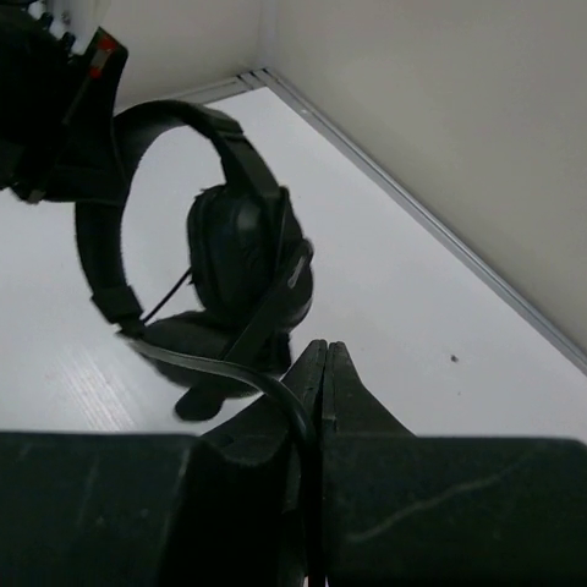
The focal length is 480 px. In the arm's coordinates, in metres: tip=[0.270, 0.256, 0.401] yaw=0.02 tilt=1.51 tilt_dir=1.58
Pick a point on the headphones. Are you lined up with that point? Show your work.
Headphones: at (237, 245)
Going straight down, the gripper lands at: (238, 544)
Error right in the picture ≈ -0.036 m
Error up in the picture ≈ 0.099 m
Picture right, in the arm's axes = (cos(yaw), sin(yaw)) = (cos(0.02), sin(0.02)) = (1.000, 0.020)
Picture up, in the arm's axes = (-sin(yaw), cos(yaw)) = (-0.020, 1.000)
Move = error right × picture right + error up × picture up = -0.036 × (1.000, 0.020) + 0.099 × (-0.020, 1.000) = (-0.038, 0.098) m
Goal = tip + move = (0.270, 0.256) + (-0.038, 0.098) = (0.232, 0.354) m
Distance to move = √((-0.038)² + 0.098²) = 0.105 m
Lined up (within 0.02 m)? 0.105 ≥ 0.02, so no
